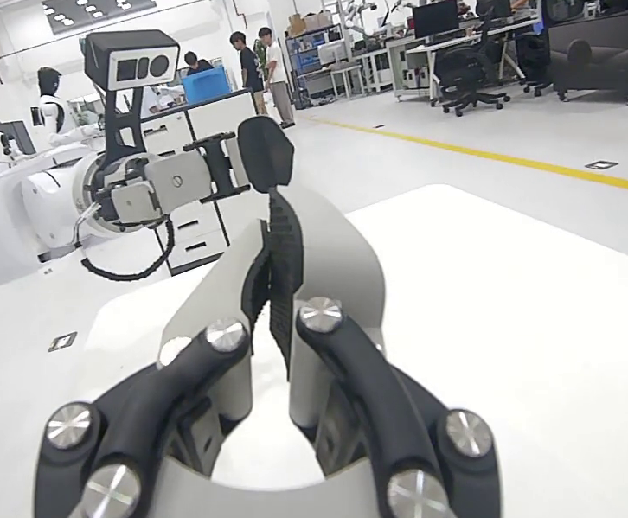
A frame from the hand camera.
Can you tell if point (118, 331) is more than 93 centimetres away from the camera? True or false?
false
How much farther off is point (540, 311) than point (394, 510)? Spell it out.
thirty-four centimetres
What distance separates point (394, 510) from point (345, 144)? Spell it out.
four hundred thirty-nine centimetres
How much larger is the depth of point (490, 67) than that of point (128, 84)? Spell it out.
four hundred fifteen centimetres
Need the farther of point (345, 144) and point (272, 353) from the camera.
point (345, 144)
For the log: distance between point (128, 84) and point (118, 331)? Spell it out.
thirty-eight centimetres
